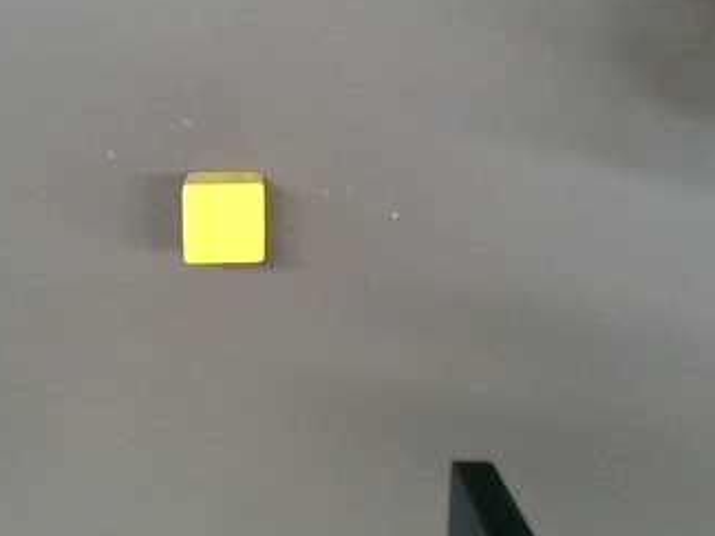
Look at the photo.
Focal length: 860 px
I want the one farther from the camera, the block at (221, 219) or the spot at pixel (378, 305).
It would be the spot at pixel (378, 305).

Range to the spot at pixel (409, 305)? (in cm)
Estimated at 59.3 cm.

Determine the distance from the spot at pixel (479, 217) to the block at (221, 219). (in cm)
Best guess: 17.7 cm.

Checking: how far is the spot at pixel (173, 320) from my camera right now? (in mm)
About 578 mm.

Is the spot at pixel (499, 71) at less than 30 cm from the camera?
No

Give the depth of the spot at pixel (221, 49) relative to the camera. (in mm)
It's roughly 534 mm from the lens.

